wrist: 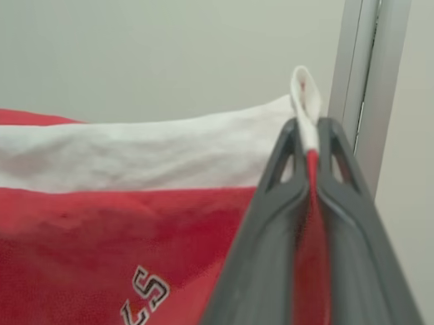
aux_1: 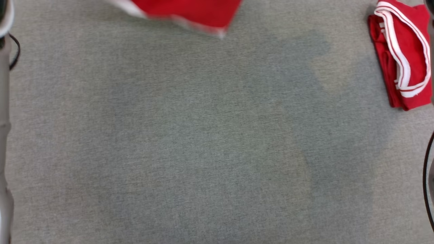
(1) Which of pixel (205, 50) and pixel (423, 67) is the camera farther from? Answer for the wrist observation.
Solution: Pixel (205, 50)
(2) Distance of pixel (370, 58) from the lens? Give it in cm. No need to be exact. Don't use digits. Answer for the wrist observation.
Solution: Forty centimetres
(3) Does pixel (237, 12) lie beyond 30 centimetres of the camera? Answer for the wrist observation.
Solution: Yes
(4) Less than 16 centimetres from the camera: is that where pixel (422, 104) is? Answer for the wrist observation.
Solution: No
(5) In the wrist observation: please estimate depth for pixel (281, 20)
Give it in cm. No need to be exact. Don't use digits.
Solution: Forty-four centimetres
